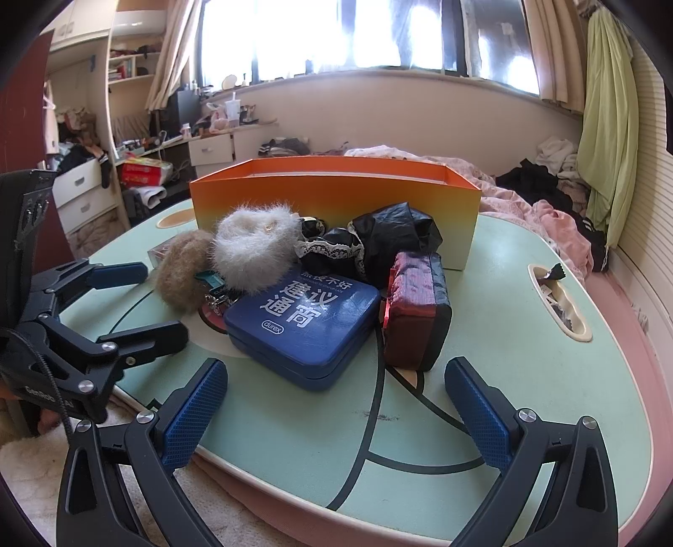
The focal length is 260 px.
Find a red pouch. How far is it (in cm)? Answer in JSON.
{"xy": [416, 311], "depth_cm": 8.9}
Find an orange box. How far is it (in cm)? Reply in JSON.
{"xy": [336, 201], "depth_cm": 15.7}
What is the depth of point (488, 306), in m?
0.140
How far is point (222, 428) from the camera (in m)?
0.084
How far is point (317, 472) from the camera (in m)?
0.072
